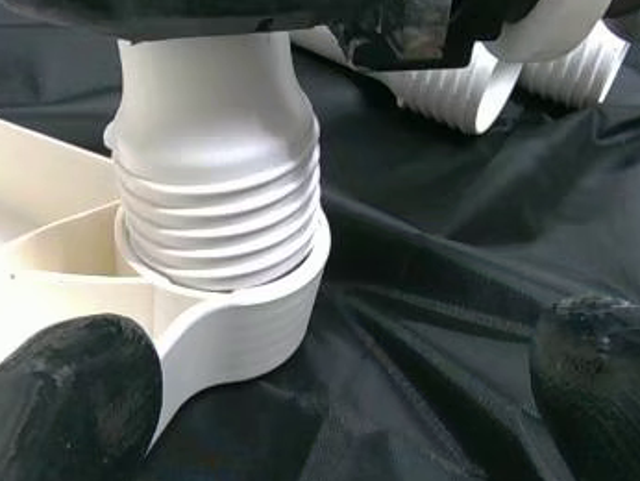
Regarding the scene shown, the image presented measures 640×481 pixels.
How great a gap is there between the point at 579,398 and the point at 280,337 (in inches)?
4.25

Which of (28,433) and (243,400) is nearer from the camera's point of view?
(28,433)

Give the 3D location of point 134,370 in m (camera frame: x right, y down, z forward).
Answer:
(-0.023, 0.016, 0.090)

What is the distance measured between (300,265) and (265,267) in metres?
0.01

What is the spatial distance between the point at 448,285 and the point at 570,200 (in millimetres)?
75

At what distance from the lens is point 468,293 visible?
0.23 meters

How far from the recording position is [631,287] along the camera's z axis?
0.25m

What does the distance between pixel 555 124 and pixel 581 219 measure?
0.187 feet

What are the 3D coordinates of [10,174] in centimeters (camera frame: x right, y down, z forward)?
(-9.0, -1.9, 21.5)

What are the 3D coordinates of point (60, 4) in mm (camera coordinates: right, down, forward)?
(-38, -34, 108)

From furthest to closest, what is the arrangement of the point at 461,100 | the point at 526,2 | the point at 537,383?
the point at 461,100 > the point at 526,2 > the point at 537,383

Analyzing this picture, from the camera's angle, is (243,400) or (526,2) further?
(243,400)

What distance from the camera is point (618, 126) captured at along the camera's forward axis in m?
0.32

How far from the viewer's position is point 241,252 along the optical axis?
162 mm

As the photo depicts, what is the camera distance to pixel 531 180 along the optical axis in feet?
0.93

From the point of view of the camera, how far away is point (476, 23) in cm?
14.2

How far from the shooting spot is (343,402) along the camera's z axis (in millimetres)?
195

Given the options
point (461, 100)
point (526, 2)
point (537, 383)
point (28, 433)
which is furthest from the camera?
point (461, 100)

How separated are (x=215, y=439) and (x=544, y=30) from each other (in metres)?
0.12

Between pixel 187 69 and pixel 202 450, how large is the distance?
0.304 feet

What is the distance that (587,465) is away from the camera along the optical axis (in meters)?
0.09

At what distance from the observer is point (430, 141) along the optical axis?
29.6 cm
